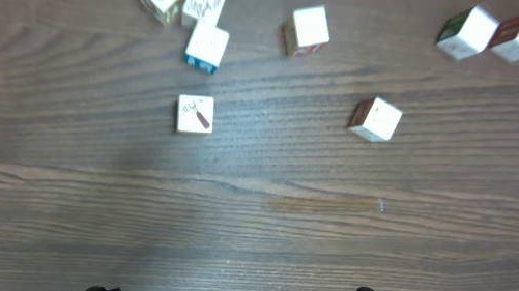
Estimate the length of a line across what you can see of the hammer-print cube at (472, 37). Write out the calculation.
Physical span ≈ 4.6 cm
Opposite edges: (448, 19), (486, 47)
Span in the image = sqrt((486 - 448)^2 + (47 - 19)^2) = 47 px
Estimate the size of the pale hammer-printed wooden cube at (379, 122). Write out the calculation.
Physical span ≈ 4.1 cm
Opposite edges: (355, 110), (395, 130)
Span in the image = sqrt((395 - 355)^2 + (130 - 110)^2) = 45 px
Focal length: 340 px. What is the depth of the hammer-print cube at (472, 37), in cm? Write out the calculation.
Depth = focal length * physical span / span in the image = 340 * 4.6 / 47 = 33.3 cm
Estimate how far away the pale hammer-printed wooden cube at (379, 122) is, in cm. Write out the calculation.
Depth = focal length * physical span / span in the image = 340 * 4.1 / 45 = 31.0 cm
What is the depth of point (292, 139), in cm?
33.4
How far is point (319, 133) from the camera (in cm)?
33.7
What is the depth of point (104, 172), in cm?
31.2
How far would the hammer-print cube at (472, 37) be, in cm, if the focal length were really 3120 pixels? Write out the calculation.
Depth = focal length * physical span / span in the image = 3120 * 4.6 / 47 = 305.4 cm
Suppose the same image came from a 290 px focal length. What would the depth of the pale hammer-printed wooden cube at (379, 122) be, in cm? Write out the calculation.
Depth = focal length * physical span / span in the image = 290 * 4.1 / 45 = 26.4 cm
